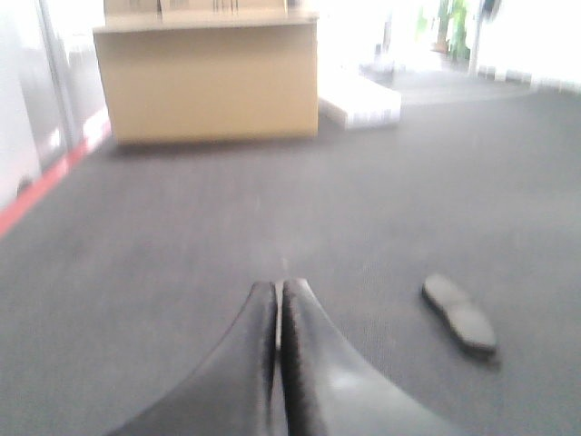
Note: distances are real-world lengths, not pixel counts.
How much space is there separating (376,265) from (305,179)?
28.7cm

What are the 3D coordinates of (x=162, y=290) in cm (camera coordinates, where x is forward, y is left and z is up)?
(46.8, 12.1, -9.5)

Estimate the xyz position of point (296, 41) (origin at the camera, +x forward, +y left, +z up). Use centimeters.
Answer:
(92.6, -3.7, 32.6)

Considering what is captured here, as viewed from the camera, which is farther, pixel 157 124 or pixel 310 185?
pixel 157 124

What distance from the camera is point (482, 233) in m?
0.549

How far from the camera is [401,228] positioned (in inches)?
22.50

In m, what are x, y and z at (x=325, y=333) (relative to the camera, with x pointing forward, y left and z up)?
(0.094, -0.010, -0.028)

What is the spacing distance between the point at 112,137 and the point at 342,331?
33.06 inches

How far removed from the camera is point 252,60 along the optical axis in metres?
0.938

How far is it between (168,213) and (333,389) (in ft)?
1.963

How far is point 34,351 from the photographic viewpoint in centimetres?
39.2

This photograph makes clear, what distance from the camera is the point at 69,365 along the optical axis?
1.229ft

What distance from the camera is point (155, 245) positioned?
0.559m

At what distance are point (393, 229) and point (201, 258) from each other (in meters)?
0.243

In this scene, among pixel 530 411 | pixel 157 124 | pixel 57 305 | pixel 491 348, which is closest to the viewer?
pixel 530 411

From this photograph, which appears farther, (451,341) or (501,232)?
(501,232)

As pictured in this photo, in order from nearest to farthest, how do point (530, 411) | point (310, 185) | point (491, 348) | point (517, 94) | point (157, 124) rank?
point (530, 411)
point (491, 348)
point (310, 185)
point (157, 124)
point (517, 94)

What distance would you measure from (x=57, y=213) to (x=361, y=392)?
0.684m

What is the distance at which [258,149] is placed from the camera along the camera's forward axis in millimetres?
923

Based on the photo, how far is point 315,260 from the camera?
50.9 cm

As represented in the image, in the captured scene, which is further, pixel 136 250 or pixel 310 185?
pixel 310 185

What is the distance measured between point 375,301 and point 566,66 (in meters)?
1.261

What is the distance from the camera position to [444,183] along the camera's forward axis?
710mm
